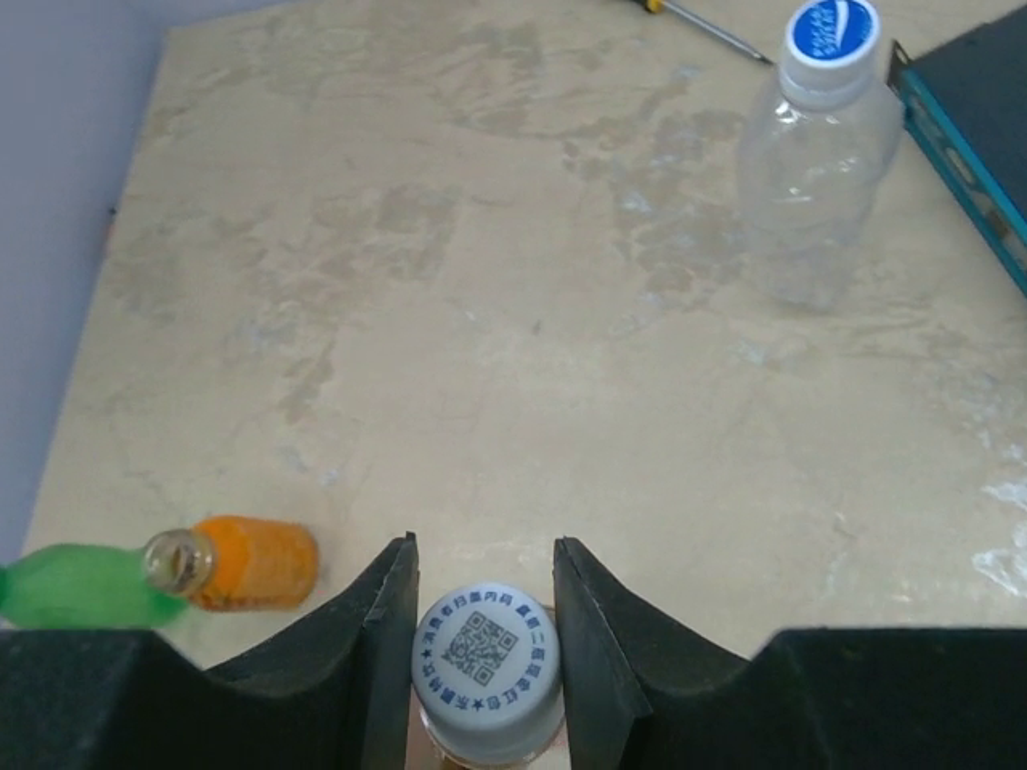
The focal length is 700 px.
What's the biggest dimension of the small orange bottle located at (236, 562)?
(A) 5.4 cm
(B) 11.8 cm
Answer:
B
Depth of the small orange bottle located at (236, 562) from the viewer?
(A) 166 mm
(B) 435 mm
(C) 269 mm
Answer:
B
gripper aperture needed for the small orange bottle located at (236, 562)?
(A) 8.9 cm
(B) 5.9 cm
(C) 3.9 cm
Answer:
B
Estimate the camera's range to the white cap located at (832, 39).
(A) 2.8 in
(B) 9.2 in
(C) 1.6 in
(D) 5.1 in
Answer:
B
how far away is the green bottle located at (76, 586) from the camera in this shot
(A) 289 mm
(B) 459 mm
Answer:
B
